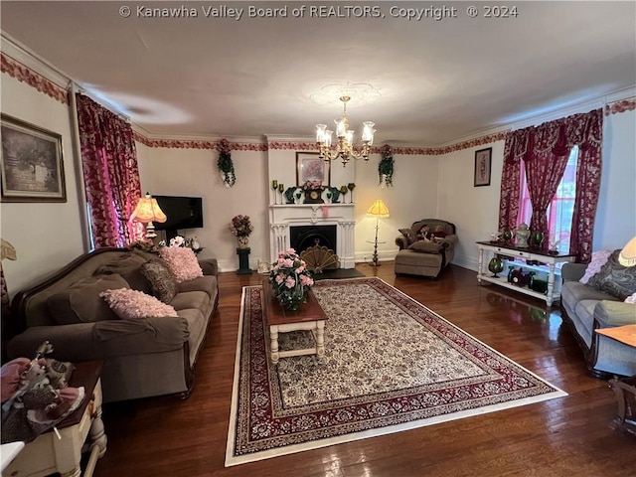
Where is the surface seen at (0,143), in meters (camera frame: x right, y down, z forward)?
(-2.12, -0.63, 2.04)

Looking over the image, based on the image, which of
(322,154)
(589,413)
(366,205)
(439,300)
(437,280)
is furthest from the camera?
(366,205)

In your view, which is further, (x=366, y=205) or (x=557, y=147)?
(x=366, y=205)

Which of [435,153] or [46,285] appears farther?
[435,153]

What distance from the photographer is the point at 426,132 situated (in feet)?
17.7

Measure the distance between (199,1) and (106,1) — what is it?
519 millimetres

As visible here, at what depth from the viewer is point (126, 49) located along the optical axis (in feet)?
7.47

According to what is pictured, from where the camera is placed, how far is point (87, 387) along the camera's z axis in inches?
60.7

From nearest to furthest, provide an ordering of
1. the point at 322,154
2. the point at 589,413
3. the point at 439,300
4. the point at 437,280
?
the point at 589,413 < the point at 322,154 < the point at 439,300 < the point at 437,280

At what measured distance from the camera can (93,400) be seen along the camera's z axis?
1.62 m

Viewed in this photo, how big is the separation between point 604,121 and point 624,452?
140 inches

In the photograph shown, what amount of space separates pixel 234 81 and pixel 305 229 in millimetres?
3341

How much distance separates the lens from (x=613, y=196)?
3.55 meters

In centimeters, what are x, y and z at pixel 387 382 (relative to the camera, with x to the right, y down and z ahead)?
(53, 111, 237)

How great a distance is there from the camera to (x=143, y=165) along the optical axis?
5.14 metres

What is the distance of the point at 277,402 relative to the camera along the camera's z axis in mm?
2143

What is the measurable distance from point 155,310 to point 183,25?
1909 millimetres

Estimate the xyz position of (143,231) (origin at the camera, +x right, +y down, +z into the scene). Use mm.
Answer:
(-2599, -111, 4566)

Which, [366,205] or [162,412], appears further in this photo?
[366,205]

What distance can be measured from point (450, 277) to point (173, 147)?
544 centimetres

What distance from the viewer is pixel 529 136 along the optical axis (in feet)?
14.6

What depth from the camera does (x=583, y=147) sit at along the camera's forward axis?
374 cm

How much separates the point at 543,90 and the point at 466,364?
3.01 m
